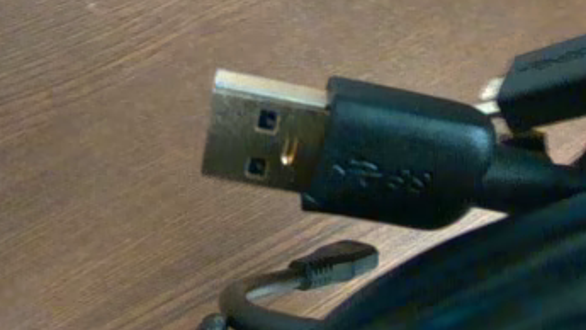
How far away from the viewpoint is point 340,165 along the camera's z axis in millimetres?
93

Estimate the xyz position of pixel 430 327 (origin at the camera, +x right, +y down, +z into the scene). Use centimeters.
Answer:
(1.8, 2.1, 7.4)

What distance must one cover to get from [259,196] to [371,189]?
257mm

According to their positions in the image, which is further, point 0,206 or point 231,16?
point 231,16

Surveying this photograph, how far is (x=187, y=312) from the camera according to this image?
32.8 centimetres

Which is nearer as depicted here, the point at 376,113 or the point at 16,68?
the point at 376,113

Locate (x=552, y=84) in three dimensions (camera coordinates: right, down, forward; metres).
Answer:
(0.039, -0.012, 0.084)

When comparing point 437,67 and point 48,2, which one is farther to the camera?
point 437,67

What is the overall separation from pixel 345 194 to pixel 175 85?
0.921ft

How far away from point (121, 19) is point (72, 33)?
0.108ft

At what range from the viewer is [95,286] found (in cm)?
32.2

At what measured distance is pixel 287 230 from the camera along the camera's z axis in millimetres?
348

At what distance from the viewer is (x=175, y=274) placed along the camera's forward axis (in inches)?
13.04

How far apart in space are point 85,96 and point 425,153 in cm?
30.0

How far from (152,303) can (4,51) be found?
18.6 cm

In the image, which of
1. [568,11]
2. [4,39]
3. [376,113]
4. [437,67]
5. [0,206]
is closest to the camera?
[376,113]

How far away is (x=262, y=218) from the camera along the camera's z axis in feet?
1.138

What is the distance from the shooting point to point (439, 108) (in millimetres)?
93

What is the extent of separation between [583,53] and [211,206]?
27.9cm

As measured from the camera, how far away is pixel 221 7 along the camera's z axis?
37.4cm

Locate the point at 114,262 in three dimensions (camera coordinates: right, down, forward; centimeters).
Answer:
(-10.7, 5.8, 32.7)

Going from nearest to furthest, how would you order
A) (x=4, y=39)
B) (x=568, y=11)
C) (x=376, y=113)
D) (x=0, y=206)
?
1. (x=376, y=113)
2. (x=0, y=206)
3. (x=4, y=39)
4. (x=568, y=11)

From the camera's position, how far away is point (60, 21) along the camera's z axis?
354 millimetres
